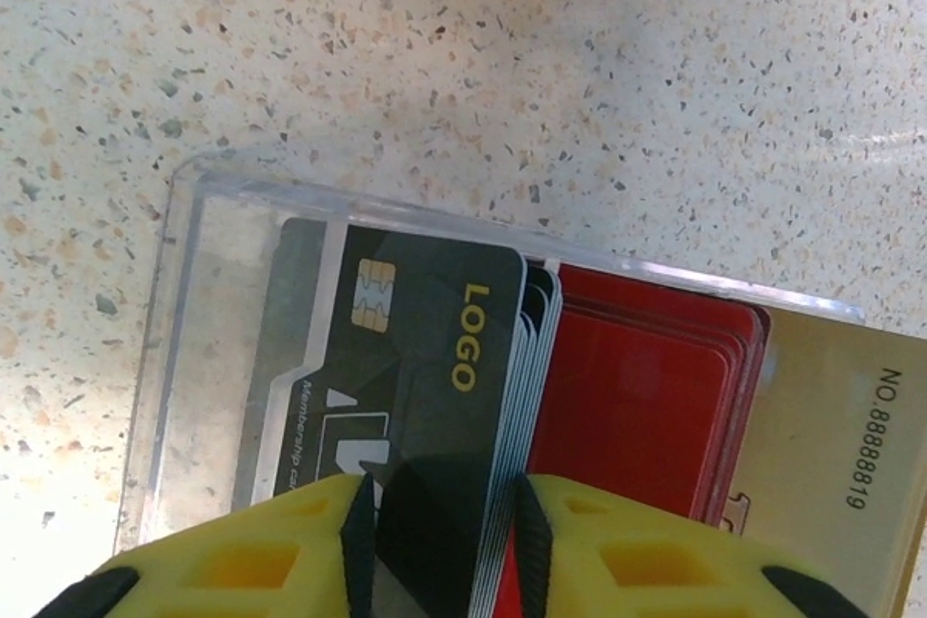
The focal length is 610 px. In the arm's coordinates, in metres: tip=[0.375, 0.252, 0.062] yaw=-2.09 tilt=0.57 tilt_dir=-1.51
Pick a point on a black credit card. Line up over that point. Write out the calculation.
Black credit card: pixel (403, 367)
Spot straight below the gripper: (444, 504)
Gap right in the picture ≈ -0.004 m
Gap up in the picture ≈ 0.022 m
Picture right, in the arm's axes = (cos(yaw), sin(yaw)) = (cos(-2.09), sin(-2.09)) = (-0.496, -0.868)
Picture up, in the arm's axes = (-sin(yaw), cos(yaw)) = (0.868, -0.496)
Move = gap right · picture right + gap up · picture up = -0.004 · (-0.496, -0.868) + 0.022 · (0.868, -0.496) = (0.021, -0.007) m
Goal = tip + move = (0.375, 0.252) + (0.021, -0.007) = (0.396, 0.245) m
Distance to move = √(0.021² + (-0.007)²) = 0.022 m
Lined up before moving (within 0.02 m)? 0.022 ≥ 0.02, so no
